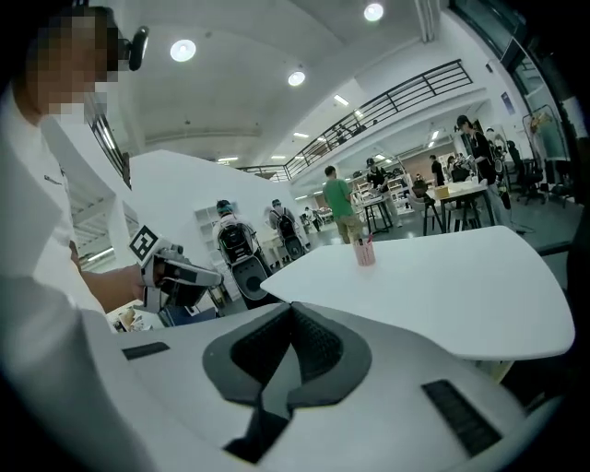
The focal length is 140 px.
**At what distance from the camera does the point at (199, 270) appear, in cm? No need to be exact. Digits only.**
21

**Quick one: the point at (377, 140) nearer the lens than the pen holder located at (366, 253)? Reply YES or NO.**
NO

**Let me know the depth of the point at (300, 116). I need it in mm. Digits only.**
4946

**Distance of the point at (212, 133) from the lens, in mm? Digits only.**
4821

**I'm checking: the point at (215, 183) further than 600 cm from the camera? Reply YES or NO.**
NO

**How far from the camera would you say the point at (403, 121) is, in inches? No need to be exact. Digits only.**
103

